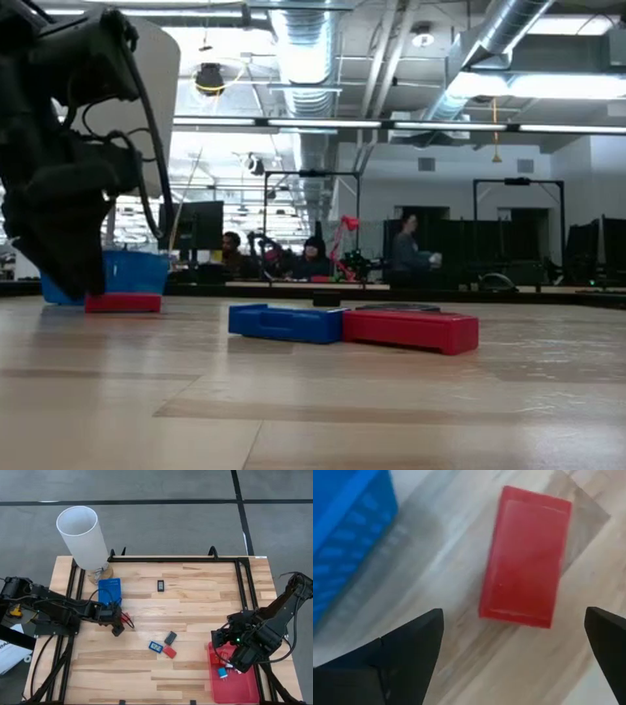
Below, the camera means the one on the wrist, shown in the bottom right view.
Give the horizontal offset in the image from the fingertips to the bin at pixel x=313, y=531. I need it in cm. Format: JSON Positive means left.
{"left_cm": 6.4}

